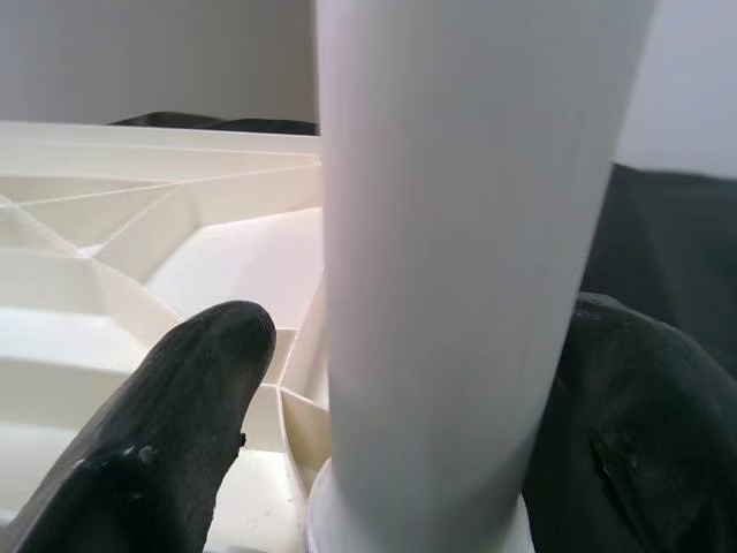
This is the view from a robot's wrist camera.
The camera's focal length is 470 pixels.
the surface at (x=451, y=394) z-depth - 0.061 m.
Euclidean distance the surface at (x=647, y=491) to the surface at (x=363, y=415) - 0.041 m.
the surface at (x=631, y=522) depth - 0.067 m.
camera-to-surface at (x=621, y=391) distance - 0.068 m.
